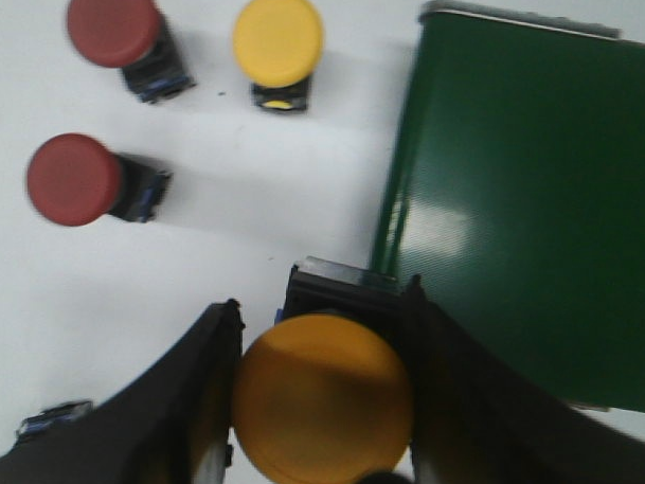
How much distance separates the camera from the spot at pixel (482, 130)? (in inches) ~8.6 in
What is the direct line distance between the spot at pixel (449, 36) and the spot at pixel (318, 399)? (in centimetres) ~16.9 cm
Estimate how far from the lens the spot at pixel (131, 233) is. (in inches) ~11.4 in
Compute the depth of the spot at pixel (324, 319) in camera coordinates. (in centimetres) ~11.3 cm
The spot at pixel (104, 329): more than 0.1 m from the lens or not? Yep
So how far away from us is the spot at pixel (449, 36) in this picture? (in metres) ~0.216 m
